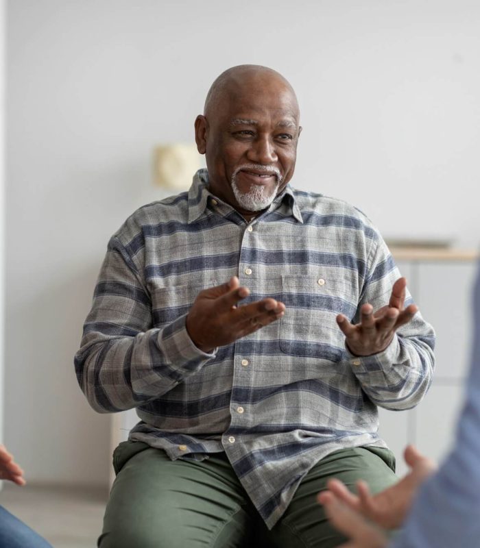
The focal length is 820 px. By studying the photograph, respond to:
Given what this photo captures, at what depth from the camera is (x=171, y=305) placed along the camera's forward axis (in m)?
1.84

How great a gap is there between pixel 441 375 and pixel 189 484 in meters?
2.00

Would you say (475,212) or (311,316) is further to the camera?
(475,212)

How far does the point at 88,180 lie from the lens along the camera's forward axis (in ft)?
12.4

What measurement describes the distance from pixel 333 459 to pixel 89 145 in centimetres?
246

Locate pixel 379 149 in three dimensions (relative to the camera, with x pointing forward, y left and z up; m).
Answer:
(3.81, -0.65, 0.58)

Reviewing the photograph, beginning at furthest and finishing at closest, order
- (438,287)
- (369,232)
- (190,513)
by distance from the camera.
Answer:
(438,287) → (369,232) → (190,513)

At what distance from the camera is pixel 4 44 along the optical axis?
3746 mm

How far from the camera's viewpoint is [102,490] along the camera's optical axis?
3.84m

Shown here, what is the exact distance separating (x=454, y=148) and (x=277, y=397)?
2.42 metres

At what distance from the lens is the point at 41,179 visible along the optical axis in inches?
149

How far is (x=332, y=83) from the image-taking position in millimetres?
3775

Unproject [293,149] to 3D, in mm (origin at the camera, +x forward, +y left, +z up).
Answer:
(1973, -128, 300)

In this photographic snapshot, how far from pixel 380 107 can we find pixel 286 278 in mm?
2154

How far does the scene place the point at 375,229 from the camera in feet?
6.46

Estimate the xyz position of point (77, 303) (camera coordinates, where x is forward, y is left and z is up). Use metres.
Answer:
(3.80, 0.76, -0.14)

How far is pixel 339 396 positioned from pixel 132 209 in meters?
2.17

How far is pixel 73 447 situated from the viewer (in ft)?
12.7

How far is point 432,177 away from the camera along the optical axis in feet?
12.6

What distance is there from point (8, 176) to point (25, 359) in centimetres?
86

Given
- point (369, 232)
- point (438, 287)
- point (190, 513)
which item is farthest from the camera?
point (438, 287)

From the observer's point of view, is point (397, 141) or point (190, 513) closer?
point (190, 513)

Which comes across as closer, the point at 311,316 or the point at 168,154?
the point at 311,316
